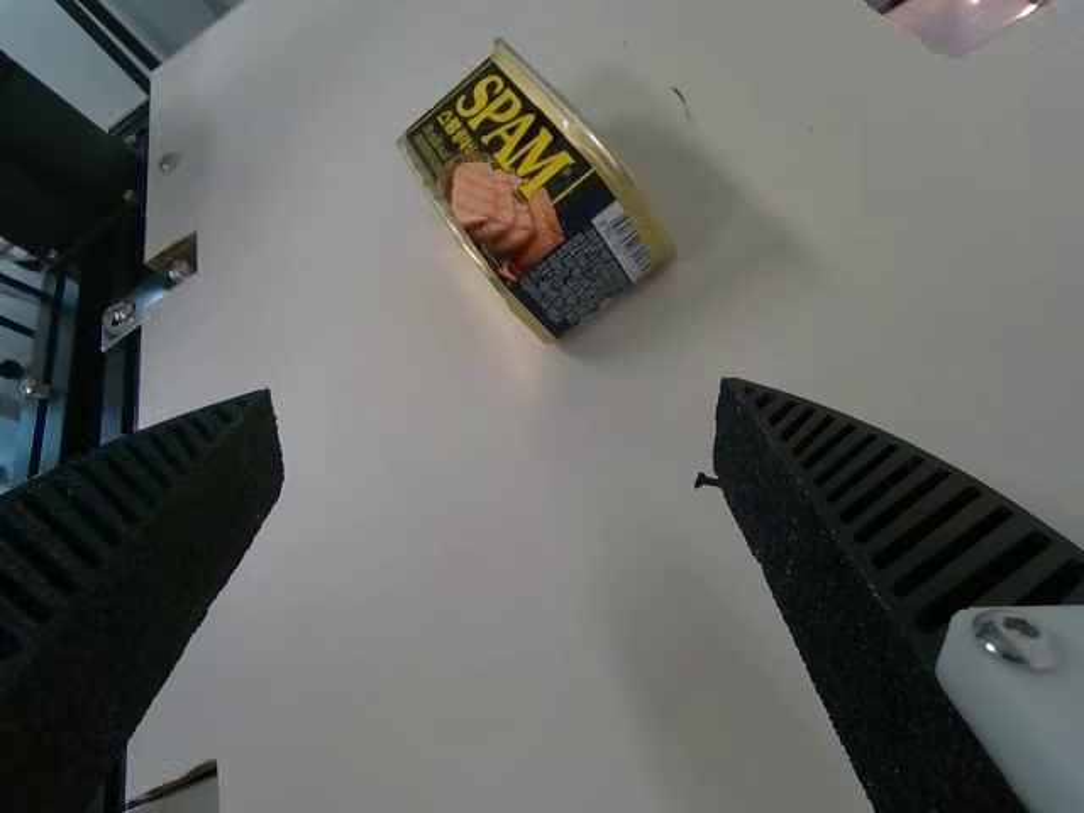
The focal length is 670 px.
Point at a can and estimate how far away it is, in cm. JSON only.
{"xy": [536, 199], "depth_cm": 18.9}
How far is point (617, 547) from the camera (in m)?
0.189
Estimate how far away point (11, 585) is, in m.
0.070
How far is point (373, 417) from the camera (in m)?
0.251
